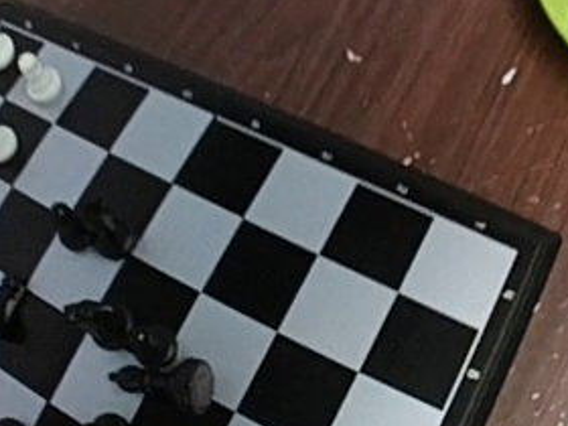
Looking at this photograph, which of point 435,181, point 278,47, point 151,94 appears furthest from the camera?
point 278,47

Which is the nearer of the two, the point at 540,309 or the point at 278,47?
the point at 540,309

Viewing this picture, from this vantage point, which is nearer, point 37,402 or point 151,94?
point 37,402

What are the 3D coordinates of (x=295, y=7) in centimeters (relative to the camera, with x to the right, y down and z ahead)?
(0.3, -9.5, 30.7)

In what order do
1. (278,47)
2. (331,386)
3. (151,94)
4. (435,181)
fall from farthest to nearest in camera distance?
(278,47)
(151,94)
(435,181)
(331,386)

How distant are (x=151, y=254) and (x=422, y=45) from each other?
0.147 metres

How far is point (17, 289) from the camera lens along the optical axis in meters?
0.252

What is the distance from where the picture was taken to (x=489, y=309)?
23.0 centimetres

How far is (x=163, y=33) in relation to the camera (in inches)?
12.22

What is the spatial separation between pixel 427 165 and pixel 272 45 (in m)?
0.089

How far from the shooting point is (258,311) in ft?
0.787

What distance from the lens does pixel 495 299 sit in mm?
231

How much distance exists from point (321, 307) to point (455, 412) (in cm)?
5.9

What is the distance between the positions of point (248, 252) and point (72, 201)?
7.6 cm

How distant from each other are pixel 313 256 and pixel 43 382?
0.111 meters

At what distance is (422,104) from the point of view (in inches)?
11.04

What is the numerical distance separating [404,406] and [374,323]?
3.1cm

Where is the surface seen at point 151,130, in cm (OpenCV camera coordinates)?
(-5.4, -3.3, 27.3)

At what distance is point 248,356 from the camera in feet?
0.769

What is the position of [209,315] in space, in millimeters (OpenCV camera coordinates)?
(-27, 36, 241)

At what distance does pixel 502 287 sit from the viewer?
9.14 inches

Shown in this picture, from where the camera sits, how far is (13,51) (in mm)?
298

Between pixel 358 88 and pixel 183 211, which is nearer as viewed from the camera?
pixel 183 211
